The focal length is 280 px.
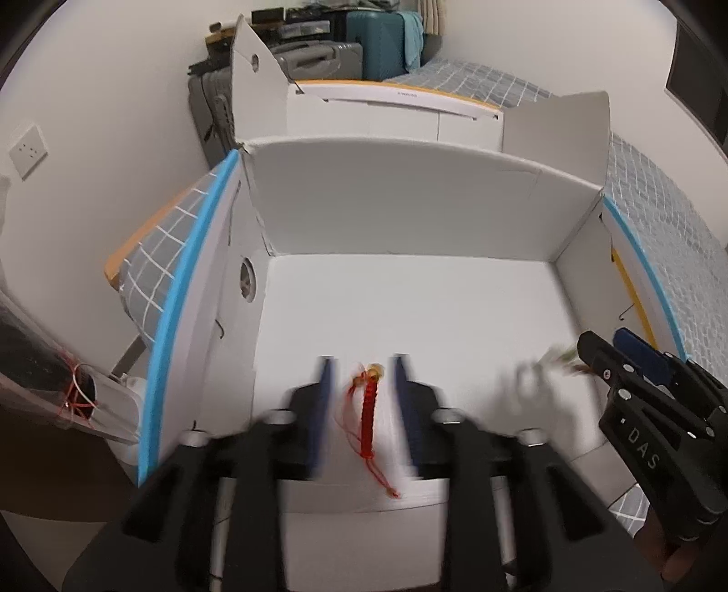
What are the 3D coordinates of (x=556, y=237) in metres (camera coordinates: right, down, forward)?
(0.215, -0.070, 0.251)

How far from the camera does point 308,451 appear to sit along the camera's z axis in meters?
0.070

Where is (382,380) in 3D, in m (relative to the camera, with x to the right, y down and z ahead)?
(0.016, 0.062, 0.207)

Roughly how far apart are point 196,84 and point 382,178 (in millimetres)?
629

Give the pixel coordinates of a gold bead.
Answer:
[375, 371]

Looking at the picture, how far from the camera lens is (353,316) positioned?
9.29 inches

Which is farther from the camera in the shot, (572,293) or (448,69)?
(448,69)

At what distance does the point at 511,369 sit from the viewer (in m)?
0.216

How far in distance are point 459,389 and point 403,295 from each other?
0.096m

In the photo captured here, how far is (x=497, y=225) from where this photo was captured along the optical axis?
24.1 cm

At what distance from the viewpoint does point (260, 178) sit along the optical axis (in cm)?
18.7

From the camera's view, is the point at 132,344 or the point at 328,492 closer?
the point at 328,492

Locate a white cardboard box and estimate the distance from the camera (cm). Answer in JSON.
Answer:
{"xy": [408, 218], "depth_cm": 23.5}

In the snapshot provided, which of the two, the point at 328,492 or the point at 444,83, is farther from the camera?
the point at 444,83

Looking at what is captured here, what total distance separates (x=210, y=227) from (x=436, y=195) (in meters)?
0.171

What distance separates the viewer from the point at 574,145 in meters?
0.220

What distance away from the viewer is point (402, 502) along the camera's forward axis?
16.1 cm

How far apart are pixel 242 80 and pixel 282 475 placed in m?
0.245

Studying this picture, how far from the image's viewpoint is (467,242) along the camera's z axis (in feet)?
0.859
